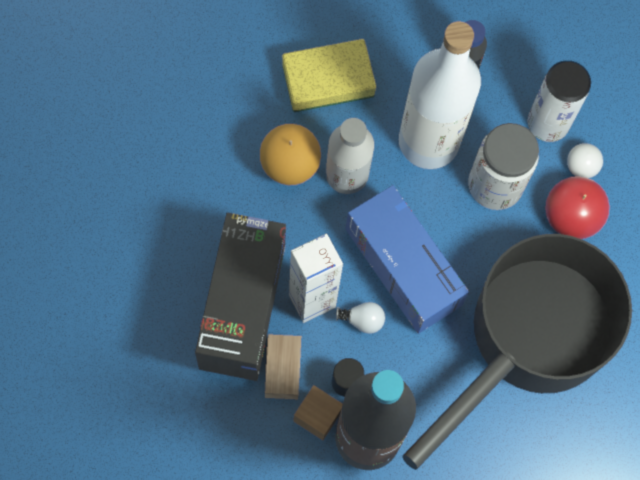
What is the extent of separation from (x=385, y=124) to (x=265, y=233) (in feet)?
0.803

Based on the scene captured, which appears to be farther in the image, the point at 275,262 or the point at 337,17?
the point at 337,17

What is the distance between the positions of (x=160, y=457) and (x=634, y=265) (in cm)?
61.2

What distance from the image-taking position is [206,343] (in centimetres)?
160.4

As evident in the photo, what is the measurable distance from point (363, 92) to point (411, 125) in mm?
117

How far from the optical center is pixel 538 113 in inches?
68.22

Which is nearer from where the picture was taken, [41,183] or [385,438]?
[385,438]

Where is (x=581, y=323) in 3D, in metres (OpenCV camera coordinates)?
(0.311, 0.099, 1.716)

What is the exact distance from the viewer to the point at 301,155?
170.3cm

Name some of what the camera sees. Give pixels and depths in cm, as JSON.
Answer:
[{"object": "can", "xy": [559, 100], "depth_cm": 166.5}, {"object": "bottle", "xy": [349, 156], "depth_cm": 165.3}]

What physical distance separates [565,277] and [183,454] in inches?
19.72

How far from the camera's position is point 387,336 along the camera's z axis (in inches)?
67.23

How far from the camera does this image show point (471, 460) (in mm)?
1667

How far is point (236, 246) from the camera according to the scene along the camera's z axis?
5.375 ft

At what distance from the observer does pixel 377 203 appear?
5.540 ft

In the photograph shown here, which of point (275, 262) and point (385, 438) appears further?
point (275, 262)

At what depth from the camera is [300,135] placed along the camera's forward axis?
1711 mm

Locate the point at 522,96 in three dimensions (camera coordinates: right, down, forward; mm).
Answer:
(254, -180, 1805)
